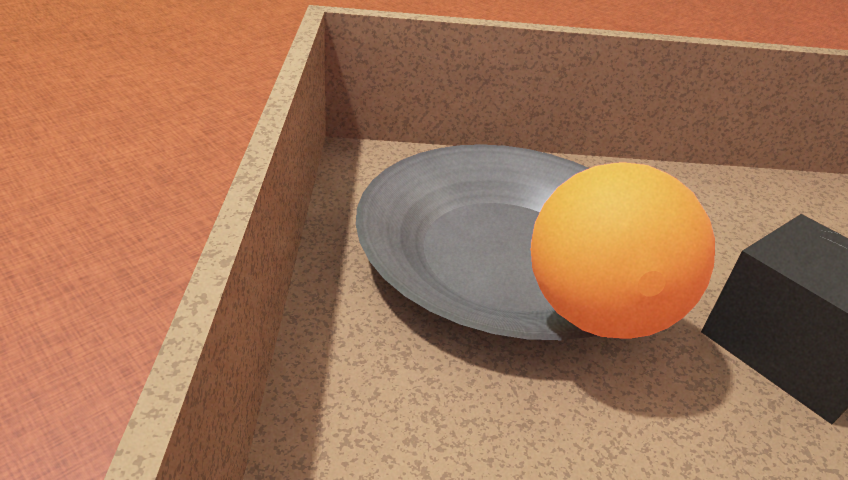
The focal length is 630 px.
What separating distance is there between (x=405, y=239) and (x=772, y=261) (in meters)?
0.146

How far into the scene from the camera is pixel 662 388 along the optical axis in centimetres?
23.7

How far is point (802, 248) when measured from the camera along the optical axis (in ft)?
0.791

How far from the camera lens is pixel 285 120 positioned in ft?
0.751

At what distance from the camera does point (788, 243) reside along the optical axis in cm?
24.3

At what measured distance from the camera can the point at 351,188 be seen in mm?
326

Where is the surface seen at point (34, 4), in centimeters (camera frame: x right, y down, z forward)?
(-30.9, -18.7, 49.9)

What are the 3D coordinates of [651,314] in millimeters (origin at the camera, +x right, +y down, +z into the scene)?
(72, 24, 200)

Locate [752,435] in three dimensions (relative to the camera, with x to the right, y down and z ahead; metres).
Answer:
(0.117, 0.070, 0.224)

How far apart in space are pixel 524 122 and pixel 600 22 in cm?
28.2

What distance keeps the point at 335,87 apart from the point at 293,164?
108 millimetres

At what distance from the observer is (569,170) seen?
32.4cm

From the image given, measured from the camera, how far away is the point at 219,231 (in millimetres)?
174

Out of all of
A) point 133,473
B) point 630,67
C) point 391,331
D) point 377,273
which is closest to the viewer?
point 133,473

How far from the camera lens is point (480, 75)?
1.129 feet

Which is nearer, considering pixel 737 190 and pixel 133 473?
pixel 133 473

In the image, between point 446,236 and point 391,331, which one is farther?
point 446,236

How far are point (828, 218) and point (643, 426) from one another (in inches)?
7.95

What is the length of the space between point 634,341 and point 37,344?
230mm

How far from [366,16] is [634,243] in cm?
20.0

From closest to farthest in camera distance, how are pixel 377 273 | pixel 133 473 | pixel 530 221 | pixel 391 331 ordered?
1. pixel 133 473
2. pixel 391 331
3. pixel 377 273
4. pixel 530 221

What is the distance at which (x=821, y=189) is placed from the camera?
1.204 ft

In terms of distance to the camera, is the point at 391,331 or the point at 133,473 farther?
the point at 391,331
